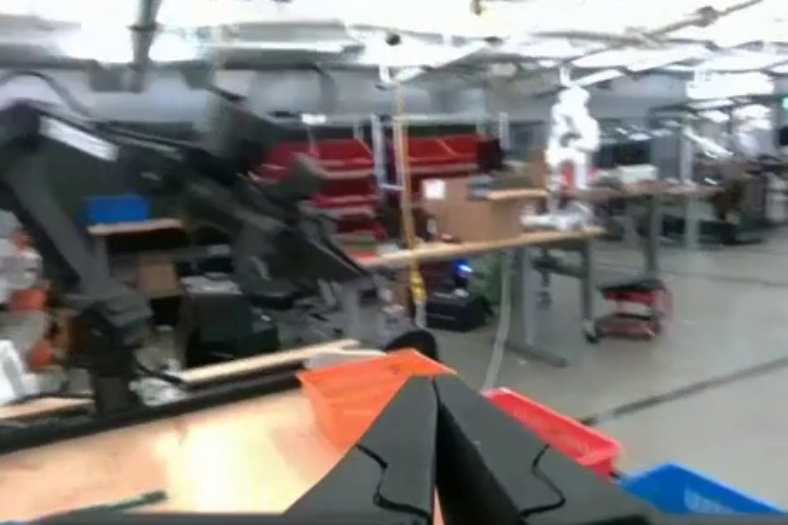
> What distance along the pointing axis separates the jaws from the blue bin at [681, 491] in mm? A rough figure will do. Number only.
213
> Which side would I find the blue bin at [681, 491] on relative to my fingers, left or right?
right
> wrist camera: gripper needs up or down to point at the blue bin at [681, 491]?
down
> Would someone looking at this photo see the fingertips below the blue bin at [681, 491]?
no
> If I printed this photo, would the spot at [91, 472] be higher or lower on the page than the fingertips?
lower
